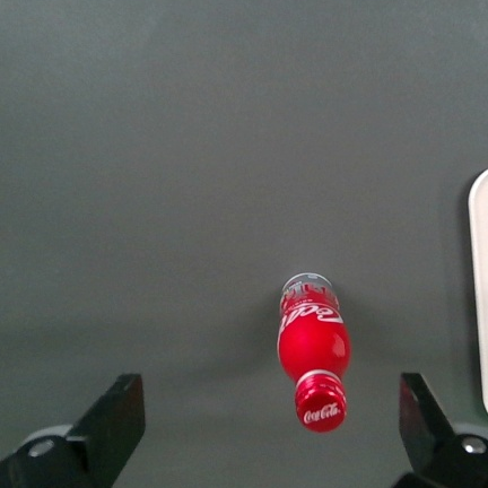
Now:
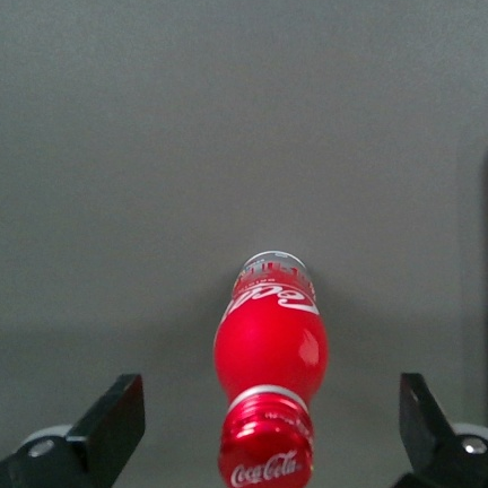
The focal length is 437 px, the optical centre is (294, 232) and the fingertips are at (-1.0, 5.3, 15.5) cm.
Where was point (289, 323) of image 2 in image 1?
[325, 331]
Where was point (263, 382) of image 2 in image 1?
[314, 368]
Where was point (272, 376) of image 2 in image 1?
[319, 364]
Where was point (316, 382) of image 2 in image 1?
[344, 368]
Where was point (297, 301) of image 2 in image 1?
[329, 315]
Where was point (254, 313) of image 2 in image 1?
[303, 326]
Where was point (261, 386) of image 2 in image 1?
[314, 371]
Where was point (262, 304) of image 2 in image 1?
[307, 319]
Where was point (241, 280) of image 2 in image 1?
[286, 298]
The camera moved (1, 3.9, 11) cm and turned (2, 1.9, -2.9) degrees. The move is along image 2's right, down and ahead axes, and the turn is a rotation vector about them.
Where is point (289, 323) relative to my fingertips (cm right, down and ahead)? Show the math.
Match in image 1: (325, 331)
Lens distortion: small
Without the rotation = (325, 331) rotated by (-2, -1.9, 2.9) degrees = (305, 348)
Disparity in y = 348 − 323 = 25 px
Pixels from centre = 348 − 232 = 116 px
Depth = (focal length × move down − pixels from centre × move ahead) / disparity = (437 × 3.9 − 116 × 11) / 25 = (1704.3 − 1276) / 25 = 428.3 / 25 = 17.1 cm
Right of the camera = (x − centre x) × depth / focal length = (289 − 294) × 17.1 / 437 = -0.2 cm
Down from the camera = (y − centre y) × depth / focal length = (323 − 232) × 17.1 / 437 = 3.6 cm
From the fingertips = (right, down, depth) − fingertips = (-0.2, 3.6, 17.1) − (-1.0, 5.3, 15.5) = (0.8, -1.7, 1.6) cm
If I closed now, would that point be between the fingertips? no
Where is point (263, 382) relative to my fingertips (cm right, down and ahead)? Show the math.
Match in image 1: (314, 368)
Lens distortion: small, but the shift is too small to rely on once the turn is undone
Depth ≈ 14.4 cm
Right of the camera = (x − centre x) × depth / focal length = (263 − 294) × 14.4 / 437 = -1.0 cm
Down from the camera = (y − centre y) × depth / focal length = (382 − 232) × 14.4 / 437 = 4.9 cm
From the fingertips = (right, down, depth) − fingertips = (-1.0, 4.9, 14.4) − (-1.0, 5.3, 15.5) = (0.0, -0.4, -1.1) cm
If I closed now, would that point be between the fingertips? yes
